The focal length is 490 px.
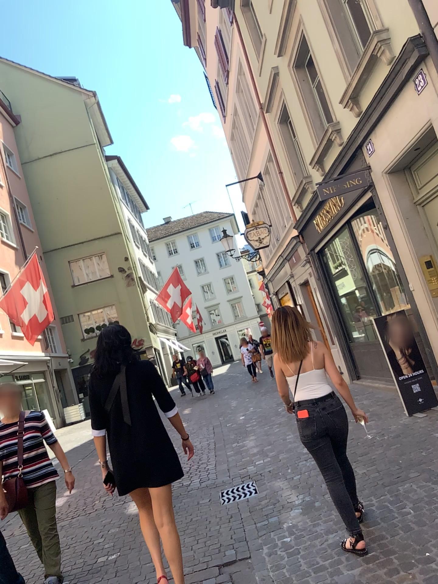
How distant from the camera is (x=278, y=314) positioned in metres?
3.23

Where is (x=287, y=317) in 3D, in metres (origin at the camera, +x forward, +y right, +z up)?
(3.23, 0.45, -0.18)

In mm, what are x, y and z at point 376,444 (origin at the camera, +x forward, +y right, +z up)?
(4875, 1562, -1541)

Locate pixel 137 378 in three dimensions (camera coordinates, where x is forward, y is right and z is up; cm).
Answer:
(298, -51, -54)

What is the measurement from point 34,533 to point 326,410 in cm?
245

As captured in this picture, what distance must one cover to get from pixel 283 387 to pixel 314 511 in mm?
1188

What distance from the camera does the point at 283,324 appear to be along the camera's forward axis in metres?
3.22

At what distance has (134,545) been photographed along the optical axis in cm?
416

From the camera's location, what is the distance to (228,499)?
14.8 feet

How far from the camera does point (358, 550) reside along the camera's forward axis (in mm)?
2885

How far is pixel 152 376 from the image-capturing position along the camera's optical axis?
310 cm

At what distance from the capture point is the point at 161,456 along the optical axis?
286cm

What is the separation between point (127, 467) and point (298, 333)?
4.41 ft

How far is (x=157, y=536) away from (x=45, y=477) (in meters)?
1.17

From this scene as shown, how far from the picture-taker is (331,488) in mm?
3066

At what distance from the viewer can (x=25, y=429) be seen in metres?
3.74

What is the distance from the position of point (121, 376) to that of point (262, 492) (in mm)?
2253
